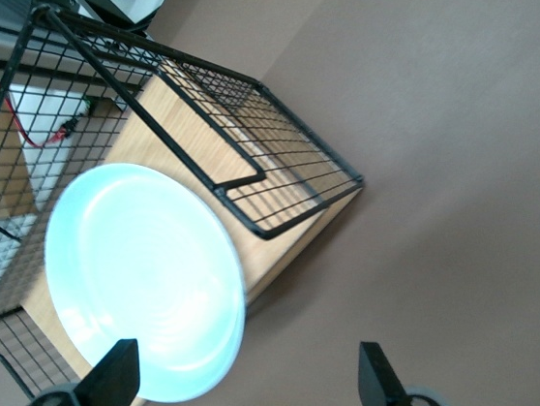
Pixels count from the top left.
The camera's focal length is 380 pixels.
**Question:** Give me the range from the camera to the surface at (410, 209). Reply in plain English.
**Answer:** About 36.8 cm from the camera.

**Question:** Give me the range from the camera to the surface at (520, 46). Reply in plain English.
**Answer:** About 31.4 cm from the camera.

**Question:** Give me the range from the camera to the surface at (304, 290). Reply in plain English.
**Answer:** About 42.7 cm from the camera.

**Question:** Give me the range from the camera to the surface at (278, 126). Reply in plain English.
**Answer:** About 33.5 cm from the camera.

